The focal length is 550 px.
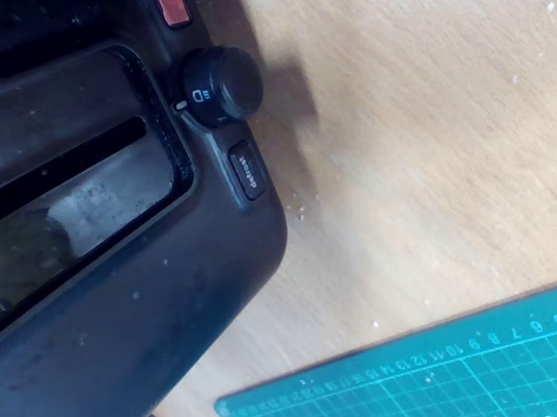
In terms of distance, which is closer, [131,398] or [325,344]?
[131,398]

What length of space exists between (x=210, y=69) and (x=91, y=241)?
0.088m

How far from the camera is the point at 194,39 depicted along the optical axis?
0.859ft

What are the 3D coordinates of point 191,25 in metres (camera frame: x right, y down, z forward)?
(-0.039, -0.083, 0.259)

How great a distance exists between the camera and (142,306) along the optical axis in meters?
0.234

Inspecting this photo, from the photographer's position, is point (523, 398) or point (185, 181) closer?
point (185, 181)

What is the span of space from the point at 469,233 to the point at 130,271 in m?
0.177

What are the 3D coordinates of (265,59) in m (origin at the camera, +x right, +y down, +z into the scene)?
(-0.007, -0.083, 0.314)

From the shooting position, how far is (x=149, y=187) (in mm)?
243

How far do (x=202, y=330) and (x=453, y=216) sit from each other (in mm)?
145

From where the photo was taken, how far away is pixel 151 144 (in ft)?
0.803

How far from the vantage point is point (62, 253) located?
21.1 cm

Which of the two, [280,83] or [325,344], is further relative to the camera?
[325,344]

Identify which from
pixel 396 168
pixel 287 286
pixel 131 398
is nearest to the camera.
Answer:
pixel 131 398

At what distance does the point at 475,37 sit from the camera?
249mm

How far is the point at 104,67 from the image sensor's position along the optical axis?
8.94 inches

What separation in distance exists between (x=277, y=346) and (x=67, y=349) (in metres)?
0.252

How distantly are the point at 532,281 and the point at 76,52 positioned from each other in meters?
0.246

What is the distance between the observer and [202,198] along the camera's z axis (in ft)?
0.862

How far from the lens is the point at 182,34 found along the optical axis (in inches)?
10.00

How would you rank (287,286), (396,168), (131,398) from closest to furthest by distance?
(131,398) < (396,168) < (287,286)

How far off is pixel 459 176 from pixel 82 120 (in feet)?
0.593

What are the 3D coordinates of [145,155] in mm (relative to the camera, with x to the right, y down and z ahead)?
(-55, -22, 242)
